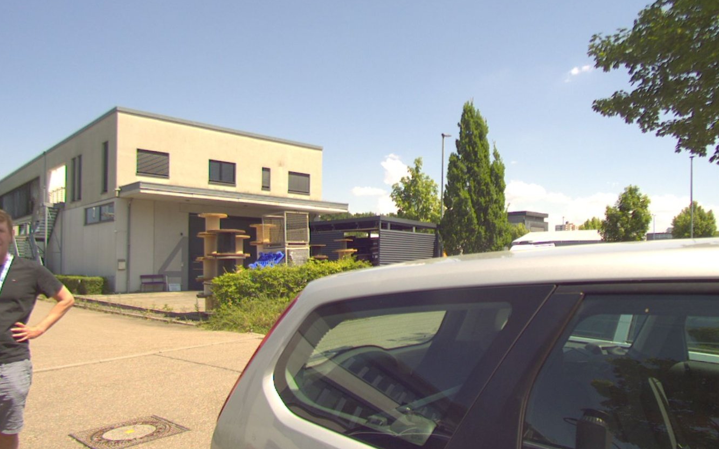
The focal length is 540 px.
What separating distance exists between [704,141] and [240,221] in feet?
85.9

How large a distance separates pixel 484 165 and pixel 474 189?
127cm

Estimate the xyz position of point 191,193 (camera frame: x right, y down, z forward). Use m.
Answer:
(-8.20, -1.48, 27.21)

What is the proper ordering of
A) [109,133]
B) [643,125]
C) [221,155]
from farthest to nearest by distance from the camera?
[221,155]
[109,133]
[643,125]

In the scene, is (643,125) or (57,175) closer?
(643,125)

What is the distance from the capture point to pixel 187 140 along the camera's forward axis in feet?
99.6

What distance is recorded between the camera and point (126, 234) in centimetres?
2805

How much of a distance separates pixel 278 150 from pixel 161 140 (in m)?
7.05

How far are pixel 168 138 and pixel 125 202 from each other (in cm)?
403

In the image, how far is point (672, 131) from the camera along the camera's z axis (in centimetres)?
1014

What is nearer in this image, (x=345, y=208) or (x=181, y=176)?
(x=181, y=176)

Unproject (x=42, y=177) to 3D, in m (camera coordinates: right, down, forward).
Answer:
(-22.76, -3.20, 40.75)

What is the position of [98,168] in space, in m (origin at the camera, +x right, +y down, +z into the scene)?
(-14.03, -2.87, 30.34)

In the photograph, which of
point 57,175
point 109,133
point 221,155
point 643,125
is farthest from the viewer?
point 57,175

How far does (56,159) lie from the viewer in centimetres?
3767

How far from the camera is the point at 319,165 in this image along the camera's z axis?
3591 cm

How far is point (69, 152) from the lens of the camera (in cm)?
3527

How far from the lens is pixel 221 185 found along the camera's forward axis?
103 ft

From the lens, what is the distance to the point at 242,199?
28.8m

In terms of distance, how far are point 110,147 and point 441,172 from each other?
57.1ft

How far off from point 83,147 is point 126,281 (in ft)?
31.4

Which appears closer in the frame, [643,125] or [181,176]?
[643,125]

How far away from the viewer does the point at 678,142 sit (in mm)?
9607
